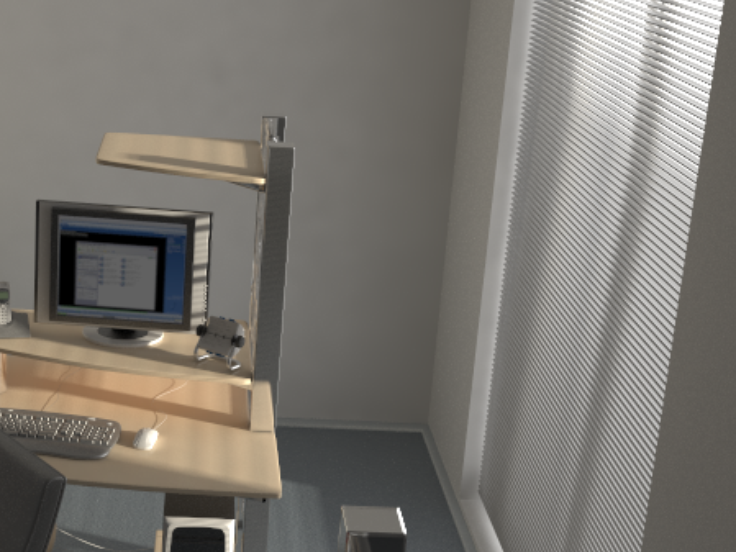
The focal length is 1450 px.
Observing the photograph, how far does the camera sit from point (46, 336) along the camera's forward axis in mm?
4319

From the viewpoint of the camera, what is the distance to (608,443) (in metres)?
3.85

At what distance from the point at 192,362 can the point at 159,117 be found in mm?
1815

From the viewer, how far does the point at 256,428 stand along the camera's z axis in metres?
4.16

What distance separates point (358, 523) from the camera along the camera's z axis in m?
1.74

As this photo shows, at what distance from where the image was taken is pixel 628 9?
3936 mm

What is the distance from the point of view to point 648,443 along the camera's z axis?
11.6ft

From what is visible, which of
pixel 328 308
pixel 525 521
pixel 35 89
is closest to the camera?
pixel 525 521

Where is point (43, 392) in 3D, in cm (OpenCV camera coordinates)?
(-97, 35, 431)

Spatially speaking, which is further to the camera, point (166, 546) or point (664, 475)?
point (166, 546)

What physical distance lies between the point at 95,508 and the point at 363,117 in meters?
1.87

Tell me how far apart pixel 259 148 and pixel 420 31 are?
1.61 metres

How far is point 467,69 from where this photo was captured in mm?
5750

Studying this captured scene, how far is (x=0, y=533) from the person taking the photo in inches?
121

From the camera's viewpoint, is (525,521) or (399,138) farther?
(399,138)

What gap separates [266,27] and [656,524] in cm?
307

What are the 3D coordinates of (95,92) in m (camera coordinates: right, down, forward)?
(-1.08, -0.73, 5.70)

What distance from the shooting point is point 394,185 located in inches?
234

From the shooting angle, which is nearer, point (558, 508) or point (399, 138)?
point (558, 508)

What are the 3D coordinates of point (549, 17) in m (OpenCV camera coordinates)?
(0.59, -0.85, 4.83)

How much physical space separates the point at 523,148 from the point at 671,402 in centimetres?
192

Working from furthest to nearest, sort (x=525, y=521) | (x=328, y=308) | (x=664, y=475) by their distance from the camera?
(x=328, y=308)
(x=525, y=521)
(x=664, y=475)

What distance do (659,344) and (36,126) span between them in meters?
3.08
